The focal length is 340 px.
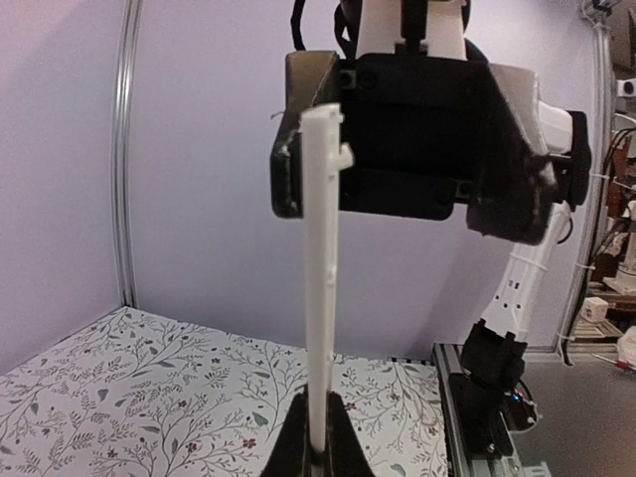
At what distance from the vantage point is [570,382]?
0.472m

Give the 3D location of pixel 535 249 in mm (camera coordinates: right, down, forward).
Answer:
(284, 20, 376)

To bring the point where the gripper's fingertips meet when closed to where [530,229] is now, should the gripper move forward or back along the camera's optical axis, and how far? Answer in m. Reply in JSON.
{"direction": "back", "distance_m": 0.029}

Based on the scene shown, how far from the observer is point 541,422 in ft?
1.267

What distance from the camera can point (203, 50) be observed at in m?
0.619

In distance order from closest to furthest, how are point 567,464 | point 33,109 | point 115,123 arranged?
1. point 567,464
2. point 33,109
3. point 115,123

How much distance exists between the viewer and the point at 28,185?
1.508 feet

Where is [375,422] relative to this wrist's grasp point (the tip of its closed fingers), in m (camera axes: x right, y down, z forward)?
(0.084, 0.216, 0.333)

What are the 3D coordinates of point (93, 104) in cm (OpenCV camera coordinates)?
(-48.0, -28.1, 59.2)

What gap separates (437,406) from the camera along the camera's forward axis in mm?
456

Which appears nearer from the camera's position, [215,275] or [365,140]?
[365,140]

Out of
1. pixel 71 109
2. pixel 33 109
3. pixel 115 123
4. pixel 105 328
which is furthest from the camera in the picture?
pixel 115 123

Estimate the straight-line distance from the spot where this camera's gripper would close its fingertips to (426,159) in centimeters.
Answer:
10.4

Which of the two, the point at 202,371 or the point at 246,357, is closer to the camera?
the point at 202,371

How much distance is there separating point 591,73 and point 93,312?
3.882 feet

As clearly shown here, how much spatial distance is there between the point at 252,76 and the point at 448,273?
0.542 m

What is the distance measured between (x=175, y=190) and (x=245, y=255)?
215mm

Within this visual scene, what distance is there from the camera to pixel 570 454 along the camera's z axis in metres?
0.310

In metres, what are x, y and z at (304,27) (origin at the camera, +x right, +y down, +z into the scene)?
(-0.021, -0.398, 0.570)

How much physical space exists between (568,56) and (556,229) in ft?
1.337

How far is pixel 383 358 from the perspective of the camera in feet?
2.216

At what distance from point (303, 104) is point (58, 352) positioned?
0.677 metres

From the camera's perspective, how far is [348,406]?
0.461 metres

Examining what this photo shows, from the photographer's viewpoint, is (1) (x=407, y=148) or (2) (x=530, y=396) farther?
(2) (x=530, y=396)

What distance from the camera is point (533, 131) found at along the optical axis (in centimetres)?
7.0

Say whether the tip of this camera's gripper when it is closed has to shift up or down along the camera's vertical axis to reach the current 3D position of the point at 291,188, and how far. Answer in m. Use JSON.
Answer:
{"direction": "up", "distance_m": 0.061}

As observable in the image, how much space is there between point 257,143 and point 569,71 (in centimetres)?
64.4
